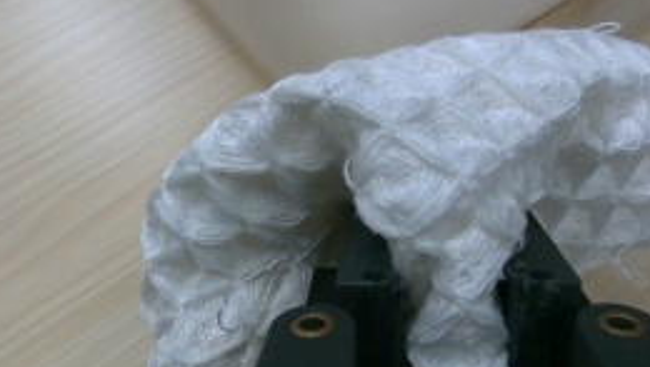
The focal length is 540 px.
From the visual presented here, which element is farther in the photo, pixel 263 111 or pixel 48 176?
pixel 48 176

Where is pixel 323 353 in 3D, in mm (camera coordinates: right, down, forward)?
(0, 21, 67)

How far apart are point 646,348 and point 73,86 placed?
10.21 inches

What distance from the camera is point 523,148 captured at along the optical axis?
0.085 meters

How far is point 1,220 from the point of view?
225 mm

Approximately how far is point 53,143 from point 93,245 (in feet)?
0.194

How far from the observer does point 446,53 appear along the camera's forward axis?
0.326 ft

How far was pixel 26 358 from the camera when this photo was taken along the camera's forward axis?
0.190 metres

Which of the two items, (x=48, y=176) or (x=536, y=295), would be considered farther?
(x=48, y=176)

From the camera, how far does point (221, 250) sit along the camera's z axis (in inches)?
4.34

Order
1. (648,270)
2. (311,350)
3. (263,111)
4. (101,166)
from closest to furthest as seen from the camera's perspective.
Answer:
(311,350), (263,111), (648,270), (101,166)

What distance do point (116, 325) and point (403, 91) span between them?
0.479 feet

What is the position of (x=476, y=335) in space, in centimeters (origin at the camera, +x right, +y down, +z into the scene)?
(2.3, 2.3, 7.9)

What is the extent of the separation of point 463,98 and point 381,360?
0.044m

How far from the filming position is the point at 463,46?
0.102 meters

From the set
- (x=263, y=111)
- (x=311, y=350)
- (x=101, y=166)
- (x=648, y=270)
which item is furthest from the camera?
(x=101, y=166)

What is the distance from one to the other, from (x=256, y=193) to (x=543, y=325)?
5.5 cm

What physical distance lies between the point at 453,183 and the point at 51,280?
0.175 m

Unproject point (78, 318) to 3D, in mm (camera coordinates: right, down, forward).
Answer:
(-84, 46, 195)

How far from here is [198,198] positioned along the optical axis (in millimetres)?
108

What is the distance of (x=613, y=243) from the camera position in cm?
11.5

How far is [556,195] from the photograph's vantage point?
0.104 metres

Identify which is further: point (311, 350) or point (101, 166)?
point (101, 166)
